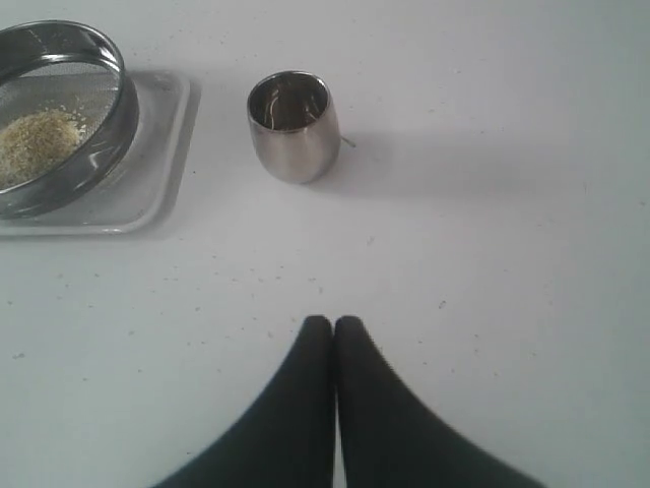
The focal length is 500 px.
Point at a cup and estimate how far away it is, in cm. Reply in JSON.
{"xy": [291, 114], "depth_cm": 44.5}
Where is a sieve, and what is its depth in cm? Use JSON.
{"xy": [59, 65], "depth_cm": 55.0}
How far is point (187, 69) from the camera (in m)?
0.55
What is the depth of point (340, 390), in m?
0.09
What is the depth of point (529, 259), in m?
0.39
